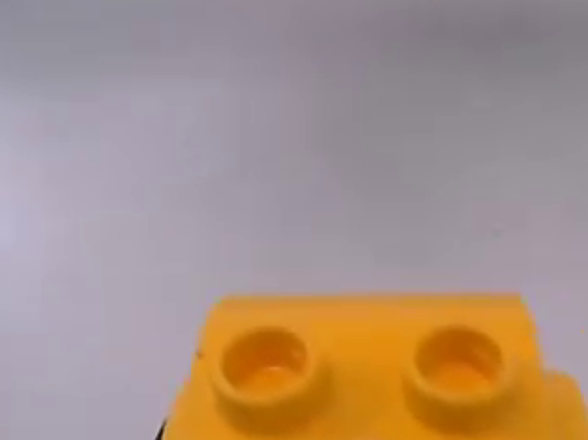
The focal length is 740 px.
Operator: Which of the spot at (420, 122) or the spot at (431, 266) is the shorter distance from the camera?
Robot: The spot at (431, 266).
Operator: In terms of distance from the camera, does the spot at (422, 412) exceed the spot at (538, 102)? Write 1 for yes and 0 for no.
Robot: 0
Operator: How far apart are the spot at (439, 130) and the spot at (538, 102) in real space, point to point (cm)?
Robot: 3.2 cm.
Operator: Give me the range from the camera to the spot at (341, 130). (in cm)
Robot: 21.0 cm.
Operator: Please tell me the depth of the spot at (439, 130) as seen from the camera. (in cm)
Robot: 20.5 cm.
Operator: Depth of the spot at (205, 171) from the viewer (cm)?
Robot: 20.1 cm.
